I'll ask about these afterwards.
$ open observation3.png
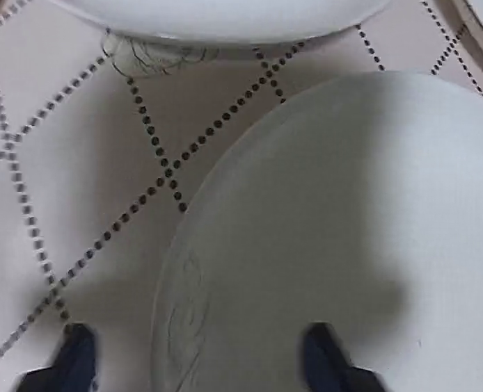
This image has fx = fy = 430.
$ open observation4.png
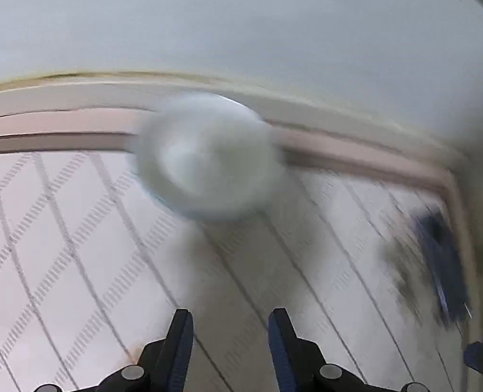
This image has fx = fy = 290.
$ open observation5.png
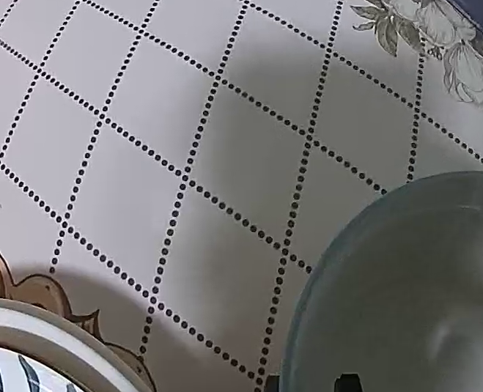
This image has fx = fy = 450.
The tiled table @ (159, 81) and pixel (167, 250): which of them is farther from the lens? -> tiled table @ (159, 81)
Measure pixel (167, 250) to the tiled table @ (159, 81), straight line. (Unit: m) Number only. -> 0.094
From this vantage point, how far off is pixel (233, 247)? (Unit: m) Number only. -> 0.209
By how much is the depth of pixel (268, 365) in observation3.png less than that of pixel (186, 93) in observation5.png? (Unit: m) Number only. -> 0.096
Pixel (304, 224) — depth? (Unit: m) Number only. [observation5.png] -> 0.212
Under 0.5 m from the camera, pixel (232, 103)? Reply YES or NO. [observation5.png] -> YES
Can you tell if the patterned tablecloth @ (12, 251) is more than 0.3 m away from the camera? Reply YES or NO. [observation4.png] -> NO
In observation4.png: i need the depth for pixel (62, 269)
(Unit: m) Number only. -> 0.208
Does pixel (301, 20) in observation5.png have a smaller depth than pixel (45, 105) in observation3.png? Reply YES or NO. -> NO
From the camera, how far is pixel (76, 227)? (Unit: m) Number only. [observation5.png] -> 0.213
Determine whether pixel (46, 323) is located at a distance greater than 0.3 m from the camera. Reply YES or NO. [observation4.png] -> NO
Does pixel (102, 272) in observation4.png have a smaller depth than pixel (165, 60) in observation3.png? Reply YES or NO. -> NO
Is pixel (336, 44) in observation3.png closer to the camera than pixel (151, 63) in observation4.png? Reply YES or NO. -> YES
